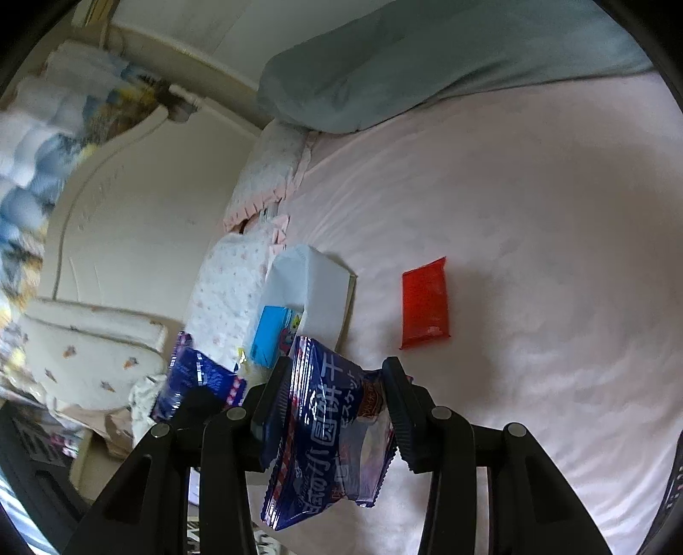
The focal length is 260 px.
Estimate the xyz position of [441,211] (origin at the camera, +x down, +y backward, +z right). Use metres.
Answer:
(-0.119, -0.336, 0.145)

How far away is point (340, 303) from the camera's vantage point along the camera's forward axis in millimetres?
353

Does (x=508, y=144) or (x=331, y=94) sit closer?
(x=508, y=144)

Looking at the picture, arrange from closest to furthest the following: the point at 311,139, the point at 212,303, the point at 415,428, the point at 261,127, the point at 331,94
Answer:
the point at 415,428 → the point at 331,94 → the point at 212,303 → the point at 311,139 → the point at 261,127

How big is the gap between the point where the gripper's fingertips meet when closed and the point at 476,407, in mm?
176

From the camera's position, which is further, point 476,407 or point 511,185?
point 511,185

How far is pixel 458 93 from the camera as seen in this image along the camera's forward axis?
14.73 inches

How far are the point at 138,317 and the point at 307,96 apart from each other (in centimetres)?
79.3

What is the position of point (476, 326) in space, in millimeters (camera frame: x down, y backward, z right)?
(30, -250, 146)

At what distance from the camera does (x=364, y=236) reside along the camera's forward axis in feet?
1.42

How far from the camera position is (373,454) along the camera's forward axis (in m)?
0.10

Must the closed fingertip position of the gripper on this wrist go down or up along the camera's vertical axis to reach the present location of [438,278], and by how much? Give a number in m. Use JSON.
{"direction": "up", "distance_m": 0.059}

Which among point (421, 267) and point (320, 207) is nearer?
point (421, 267)

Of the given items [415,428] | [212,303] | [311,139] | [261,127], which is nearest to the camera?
[415,428]

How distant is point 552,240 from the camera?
0.21 meters

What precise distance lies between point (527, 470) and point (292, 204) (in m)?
0.77

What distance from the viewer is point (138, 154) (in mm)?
689

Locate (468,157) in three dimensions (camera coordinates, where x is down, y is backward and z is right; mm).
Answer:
(-216, -331, 201)

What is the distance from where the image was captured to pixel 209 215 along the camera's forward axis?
0.91 m

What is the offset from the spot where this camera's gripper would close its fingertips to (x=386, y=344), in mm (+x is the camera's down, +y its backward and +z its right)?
(23, -197, 60)

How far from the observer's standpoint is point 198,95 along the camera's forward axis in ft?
2.93

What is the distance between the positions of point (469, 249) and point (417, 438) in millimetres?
275

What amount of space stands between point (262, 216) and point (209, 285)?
0.886 ft

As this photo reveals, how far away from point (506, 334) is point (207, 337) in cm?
64.2

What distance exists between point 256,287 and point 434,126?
0.52m

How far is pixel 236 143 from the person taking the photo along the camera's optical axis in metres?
1.04

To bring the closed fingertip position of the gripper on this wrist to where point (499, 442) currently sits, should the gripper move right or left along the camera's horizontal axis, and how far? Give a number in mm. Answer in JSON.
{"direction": "right", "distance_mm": 50}
